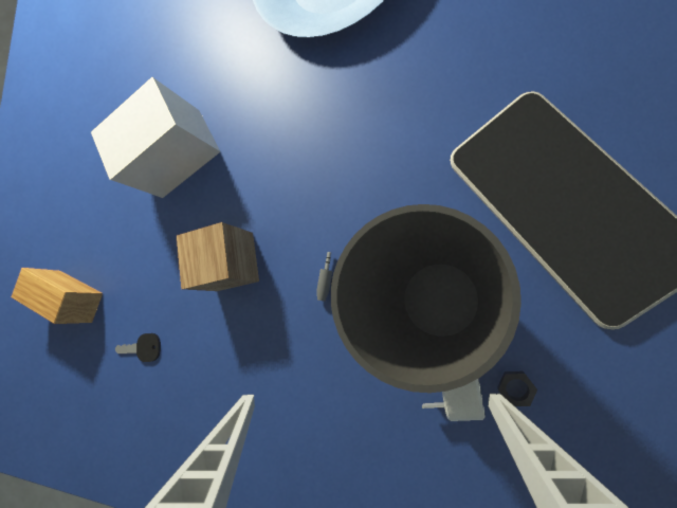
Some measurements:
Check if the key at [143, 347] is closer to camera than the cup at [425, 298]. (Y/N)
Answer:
N.
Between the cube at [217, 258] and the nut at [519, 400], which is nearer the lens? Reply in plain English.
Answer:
Measured from the camera, the closer of the nut at [519, 400] and the cube at [217, 258] is the nut.
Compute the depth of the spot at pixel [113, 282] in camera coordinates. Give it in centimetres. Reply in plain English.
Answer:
The estimated depth of the spot at pixel [113, 282] from the camera is 37 cm.
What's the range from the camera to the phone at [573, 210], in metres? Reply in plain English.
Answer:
The phone at [573, 210] is at a depth of 0.24 m.
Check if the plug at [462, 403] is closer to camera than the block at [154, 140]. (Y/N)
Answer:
Y.
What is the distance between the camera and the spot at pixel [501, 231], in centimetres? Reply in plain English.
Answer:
The range from the camera to the spot at pixel [501, 231] is 26 cm.
